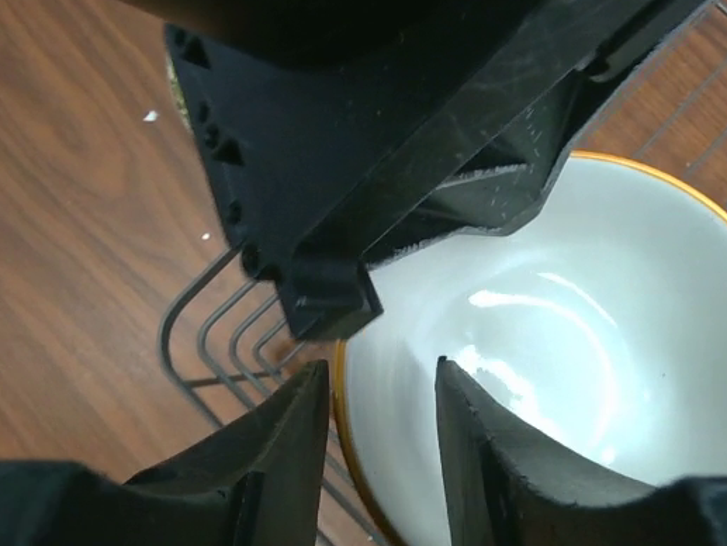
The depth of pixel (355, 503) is 311 mm.
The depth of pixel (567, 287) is 160 mm.
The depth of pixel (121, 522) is 40 mm.
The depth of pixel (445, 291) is 156 mm.
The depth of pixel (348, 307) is 70 mm.
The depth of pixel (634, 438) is 150 mm.
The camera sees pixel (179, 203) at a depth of 349 mm.
